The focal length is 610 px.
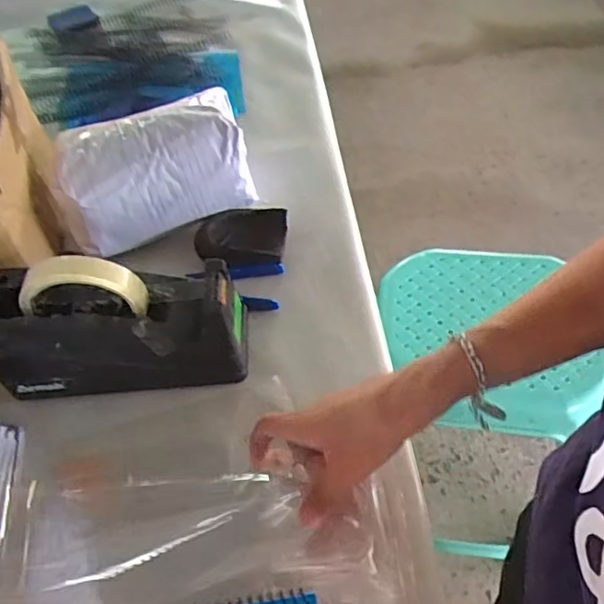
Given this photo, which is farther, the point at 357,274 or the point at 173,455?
the point at 357,274

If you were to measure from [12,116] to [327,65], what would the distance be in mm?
1663

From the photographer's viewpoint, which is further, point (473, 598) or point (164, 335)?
point (473, 598)

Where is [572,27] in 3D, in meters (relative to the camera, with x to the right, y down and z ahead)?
(0.940, -0.956, 2.118)

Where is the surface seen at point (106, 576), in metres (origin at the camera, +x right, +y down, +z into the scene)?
(-0.126, 0.177, 0.393)

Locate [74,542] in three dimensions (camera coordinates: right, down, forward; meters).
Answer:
(-0.166, 0.176, 0.444)

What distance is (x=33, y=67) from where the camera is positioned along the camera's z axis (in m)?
0.800

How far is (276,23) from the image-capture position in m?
0.857

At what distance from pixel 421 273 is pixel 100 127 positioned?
1.634 feet

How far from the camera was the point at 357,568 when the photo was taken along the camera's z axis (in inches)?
16.66

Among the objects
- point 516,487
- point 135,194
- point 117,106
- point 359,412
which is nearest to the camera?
point 359,412

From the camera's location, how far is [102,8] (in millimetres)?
871

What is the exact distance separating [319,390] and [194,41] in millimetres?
533

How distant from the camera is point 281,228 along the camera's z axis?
600 mm

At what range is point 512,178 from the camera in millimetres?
1768

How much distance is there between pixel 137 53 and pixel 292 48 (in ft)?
0.669

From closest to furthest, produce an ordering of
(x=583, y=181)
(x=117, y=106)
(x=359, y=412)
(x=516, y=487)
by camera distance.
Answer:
(x=359, y=412) → (x=117, y=106) → (x=516, y=487) → (x=583, y=181)

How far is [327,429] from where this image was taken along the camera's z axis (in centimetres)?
39.8

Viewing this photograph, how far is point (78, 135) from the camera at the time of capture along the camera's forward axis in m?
0.562

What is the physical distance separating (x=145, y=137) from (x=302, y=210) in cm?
16.7

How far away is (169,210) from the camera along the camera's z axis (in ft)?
1.887

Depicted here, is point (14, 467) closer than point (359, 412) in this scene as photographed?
No

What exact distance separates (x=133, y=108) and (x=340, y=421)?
1.700 feet
